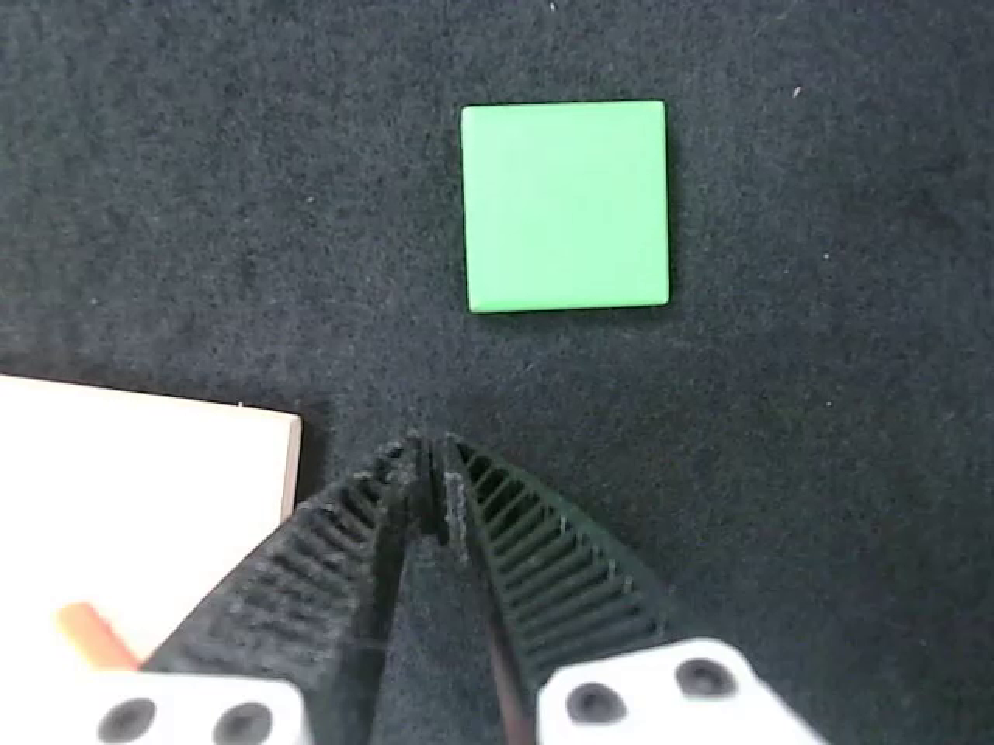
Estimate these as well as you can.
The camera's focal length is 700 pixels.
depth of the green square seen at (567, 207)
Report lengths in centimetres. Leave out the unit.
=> 12.5
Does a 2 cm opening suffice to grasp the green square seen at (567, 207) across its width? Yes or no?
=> no
